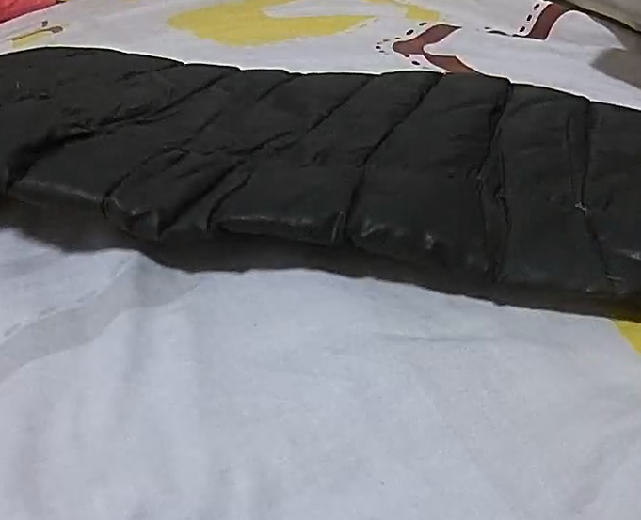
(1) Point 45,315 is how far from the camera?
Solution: About 163 millimetres.
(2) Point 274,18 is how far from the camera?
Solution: About 476 millimetres.
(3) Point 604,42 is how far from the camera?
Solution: About 357 millimetres.
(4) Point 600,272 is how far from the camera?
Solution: About 148 millimetres.
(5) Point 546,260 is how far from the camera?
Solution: About 154 millimetres.
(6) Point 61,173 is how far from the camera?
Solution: About 178 millimetres.
